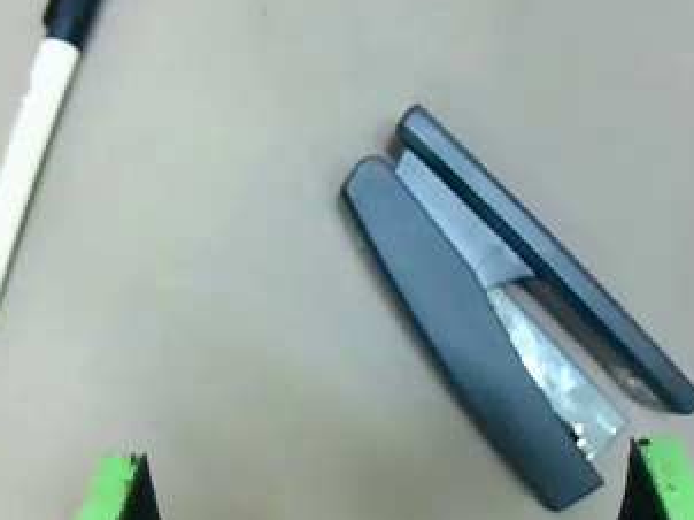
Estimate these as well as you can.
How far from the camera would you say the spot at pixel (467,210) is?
Approximately 23.3 cm.
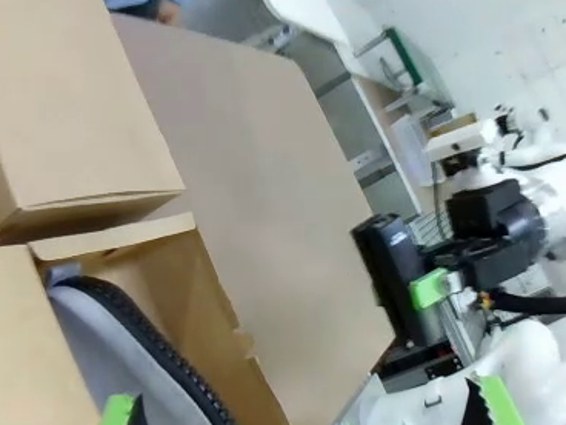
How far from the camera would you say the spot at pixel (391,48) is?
Approximately 240.3 cm.
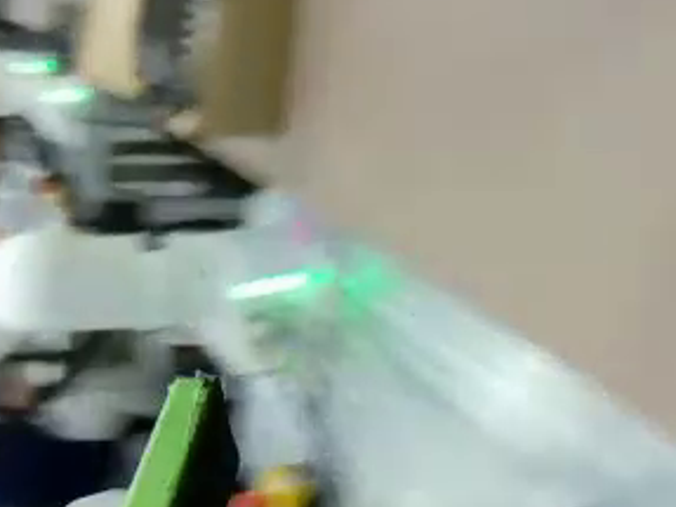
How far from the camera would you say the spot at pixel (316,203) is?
Approximately 71.9 cm.
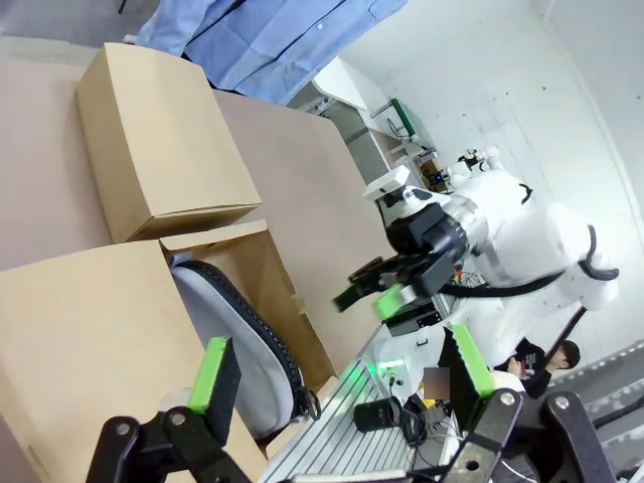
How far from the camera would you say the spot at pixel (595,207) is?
Approximately 280.5 cm.
